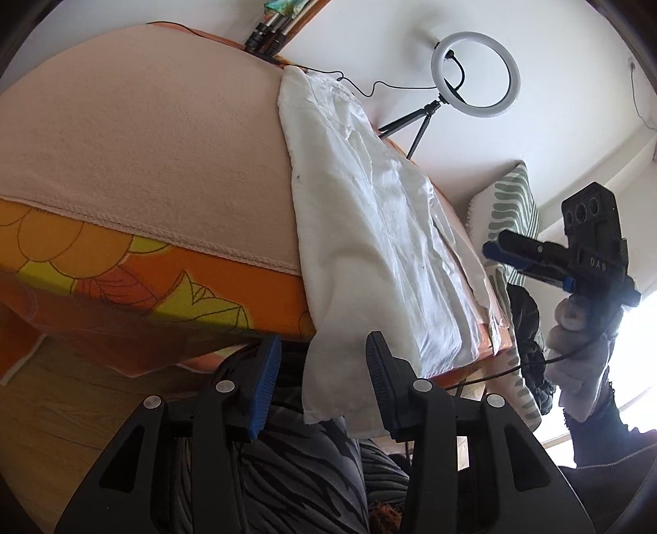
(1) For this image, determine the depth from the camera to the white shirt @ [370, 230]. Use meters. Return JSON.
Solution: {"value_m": 0.163}
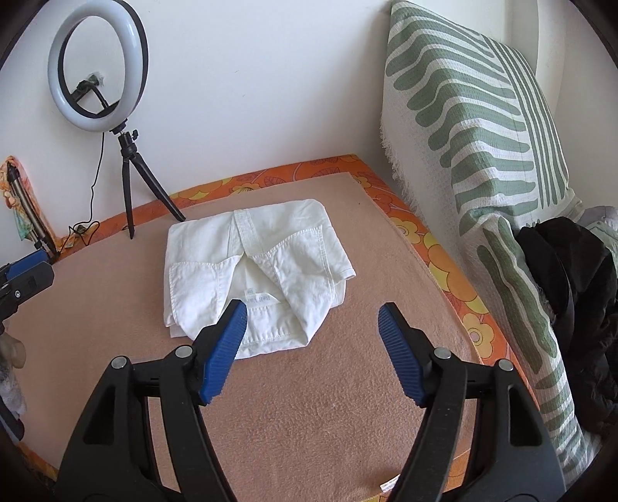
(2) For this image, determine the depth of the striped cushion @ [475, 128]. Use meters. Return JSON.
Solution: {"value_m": 0.321}
